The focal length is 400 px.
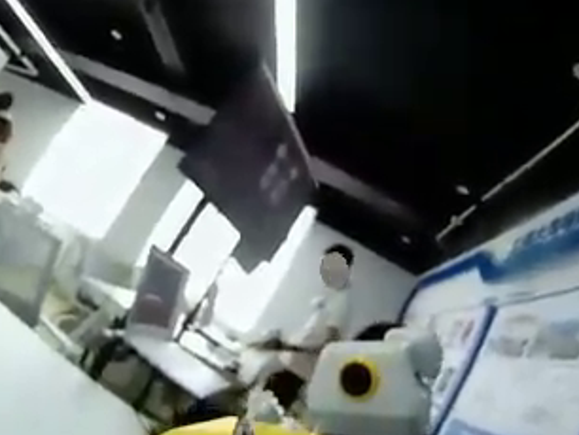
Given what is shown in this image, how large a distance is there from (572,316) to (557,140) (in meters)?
1.295

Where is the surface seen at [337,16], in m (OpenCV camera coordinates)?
(0.337, -1.297, 2.349)

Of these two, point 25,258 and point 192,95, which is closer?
point 25,258

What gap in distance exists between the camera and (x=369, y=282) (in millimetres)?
4646

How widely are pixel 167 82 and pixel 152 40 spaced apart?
691mm

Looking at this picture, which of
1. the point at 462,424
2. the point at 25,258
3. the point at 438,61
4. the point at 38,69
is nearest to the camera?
the point at 25,258

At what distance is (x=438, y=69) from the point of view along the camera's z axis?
237.5cm

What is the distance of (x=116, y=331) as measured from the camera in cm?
87.9

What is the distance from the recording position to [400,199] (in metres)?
4.078

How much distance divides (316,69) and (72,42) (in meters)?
3.072

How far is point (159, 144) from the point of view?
503.1 cm

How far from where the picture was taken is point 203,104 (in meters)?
4.277

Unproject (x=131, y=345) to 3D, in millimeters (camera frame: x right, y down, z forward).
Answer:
(-370, 303, 862)

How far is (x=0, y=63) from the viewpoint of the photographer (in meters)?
4.723

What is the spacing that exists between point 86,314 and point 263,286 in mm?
2723

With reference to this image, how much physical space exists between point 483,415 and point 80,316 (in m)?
2.321

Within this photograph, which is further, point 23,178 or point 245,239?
point 23,178

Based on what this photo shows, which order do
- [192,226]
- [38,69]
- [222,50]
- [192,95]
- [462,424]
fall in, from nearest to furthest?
[192,226]
[462,424]
[222,50]
[192,95]
[38,69]

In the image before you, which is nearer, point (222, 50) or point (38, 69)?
point (222, 50)

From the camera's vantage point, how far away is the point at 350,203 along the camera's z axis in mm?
4299

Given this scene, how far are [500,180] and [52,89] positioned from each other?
5899 millimetres

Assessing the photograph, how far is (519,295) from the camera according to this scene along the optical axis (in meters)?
2.155

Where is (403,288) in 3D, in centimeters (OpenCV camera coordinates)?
(138.6, 83.7, 463.8)
